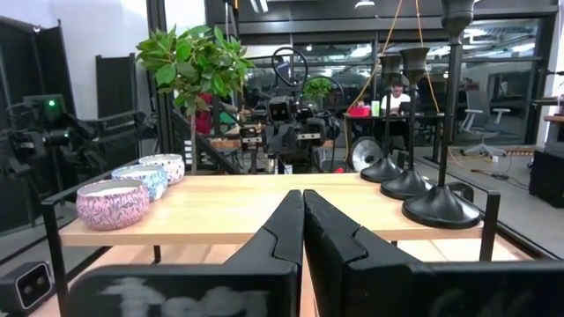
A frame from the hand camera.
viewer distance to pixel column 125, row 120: 837 mm
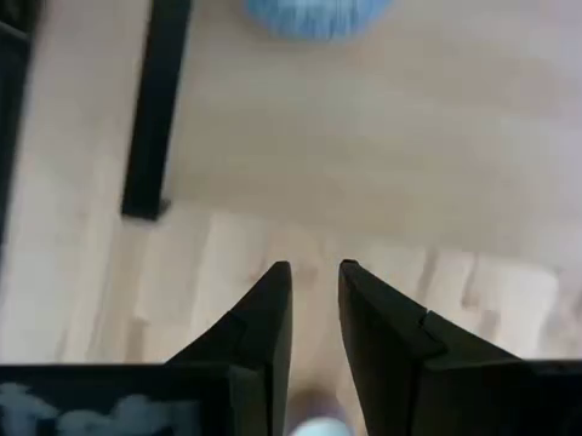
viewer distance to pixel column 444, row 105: 306 mm
